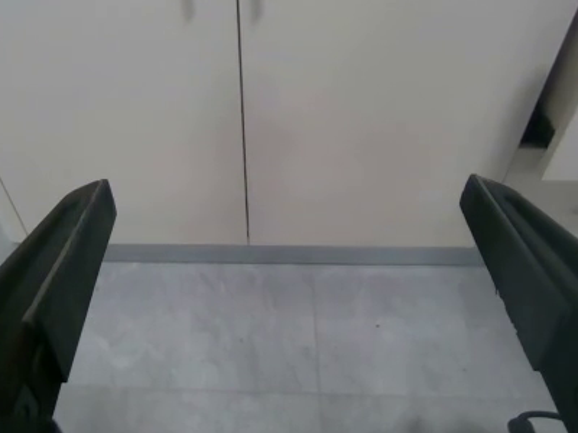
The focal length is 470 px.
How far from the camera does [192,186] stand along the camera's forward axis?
0.78 meters

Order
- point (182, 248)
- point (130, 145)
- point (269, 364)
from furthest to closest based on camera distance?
point (182, 248), point (269, 364), point (130, 145)

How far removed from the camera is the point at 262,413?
77.8 cm

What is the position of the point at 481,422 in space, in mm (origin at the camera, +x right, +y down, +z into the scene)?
(314, 337, 790)

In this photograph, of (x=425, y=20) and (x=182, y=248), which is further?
(x=182, y=248)

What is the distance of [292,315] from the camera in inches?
36.13

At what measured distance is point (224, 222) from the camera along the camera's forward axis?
0.85 m

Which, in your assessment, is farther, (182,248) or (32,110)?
(182,248)

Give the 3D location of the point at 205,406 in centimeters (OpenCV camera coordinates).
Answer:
(-14.0, 31.9, 78.1)

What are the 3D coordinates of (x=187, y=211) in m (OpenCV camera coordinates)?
(-0.181, -0.009, 0.822)

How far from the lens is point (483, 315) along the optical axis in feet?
3.05

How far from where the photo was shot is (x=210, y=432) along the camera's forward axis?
75.1cm

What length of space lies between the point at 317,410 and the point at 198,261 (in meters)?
0.39

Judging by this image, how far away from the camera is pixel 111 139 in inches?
27.93

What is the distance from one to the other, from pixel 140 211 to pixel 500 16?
2.026 feet

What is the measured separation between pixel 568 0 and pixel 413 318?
1.885 ft

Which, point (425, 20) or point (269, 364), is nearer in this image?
point (425, 20)

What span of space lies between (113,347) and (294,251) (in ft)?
1.30

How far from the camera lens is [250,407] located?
2.574 feet

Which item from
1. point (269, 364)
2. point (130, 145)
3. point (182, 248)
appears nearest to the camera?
point (130, 145)

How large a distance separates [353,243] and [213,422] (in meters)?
0.40

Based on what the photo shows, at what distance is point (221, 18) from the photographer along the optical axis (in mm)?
589

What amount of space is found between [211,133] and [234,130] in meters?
0.04
